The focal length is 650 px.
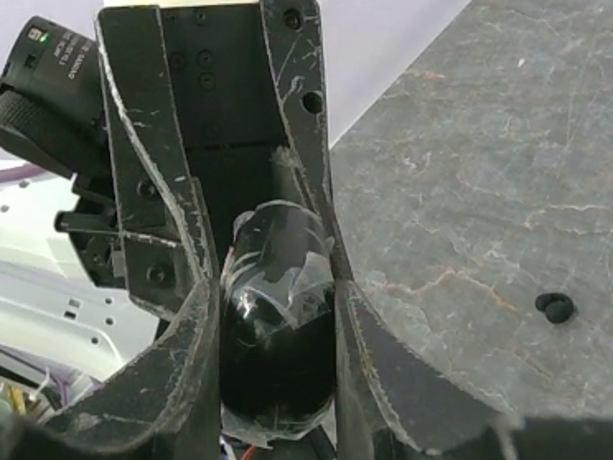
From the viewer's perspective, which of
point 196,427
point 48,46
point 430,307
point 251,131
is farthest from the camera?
point 430,307

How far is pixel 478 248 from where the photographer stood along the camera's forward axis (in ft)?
1.810

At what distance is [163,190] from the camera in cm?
18.5

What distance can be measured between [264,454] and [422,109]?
39.2 cm

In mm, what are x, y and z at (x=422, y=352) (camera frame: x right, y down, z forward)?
(94, 99, 530)

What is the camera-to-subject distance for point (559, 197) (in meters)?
0.527

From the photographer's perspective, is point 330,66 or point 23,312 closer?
point 23,312

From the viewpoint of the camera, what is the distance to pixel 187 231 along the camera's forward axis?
6.96 inches

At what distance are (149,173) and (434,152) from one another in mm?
498

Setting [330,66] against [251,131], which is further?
[330,66]

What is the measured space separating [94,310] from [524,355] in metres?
0.317

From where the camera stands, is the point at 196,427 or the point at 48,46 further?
the point at 48,46

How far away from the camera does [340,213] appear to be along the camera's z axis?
2.288ft

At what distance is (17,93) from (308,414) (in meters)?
0.222

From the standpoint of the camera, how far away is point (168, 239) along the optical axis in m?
0.207

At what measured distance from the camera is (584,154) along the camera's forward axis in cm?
53.5

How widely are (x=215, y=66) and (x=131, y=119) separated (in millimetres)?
38

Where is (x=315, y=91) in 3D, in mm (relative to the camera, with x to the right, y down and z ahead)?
(3, -47, 216)

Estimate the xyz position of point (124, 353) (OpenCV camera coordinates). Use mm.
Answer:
(-137, 92, 482)

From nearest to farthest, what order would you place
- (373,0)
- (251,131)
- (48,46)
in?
(251,131), (48,46), (373,0)

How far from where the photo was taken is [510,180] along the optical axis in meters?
0.570

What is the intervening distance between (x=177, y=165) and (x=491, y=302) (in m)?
0.381

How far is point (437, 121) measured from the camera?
0.679 meters
